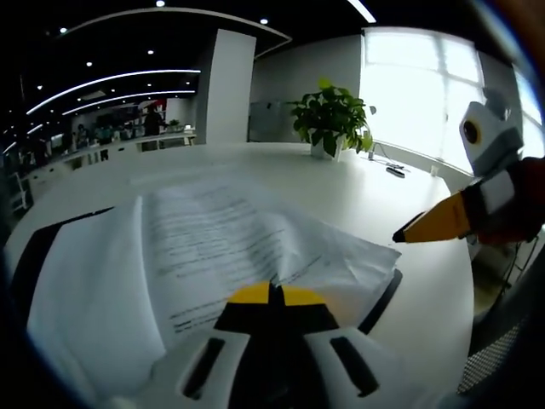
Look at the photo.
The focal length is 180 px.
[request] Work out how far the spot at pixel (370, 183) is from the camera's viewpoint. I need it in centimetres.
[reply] 45.6 cm, roughly.
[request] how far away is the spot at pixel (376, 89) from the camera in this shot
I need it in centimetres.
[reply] 167.3 cm or so.
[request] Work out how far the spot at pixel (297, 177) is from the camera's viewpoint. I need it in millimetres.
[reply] 423 mm, roughly.
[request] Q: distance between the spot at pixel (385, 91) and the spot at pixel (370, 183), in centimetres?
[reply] 208.3 cm
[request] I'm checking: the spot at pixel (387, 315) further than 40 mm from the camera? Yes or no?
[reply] yes
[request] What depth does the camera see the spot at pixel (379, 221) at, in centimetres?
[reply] 24.7 cm.
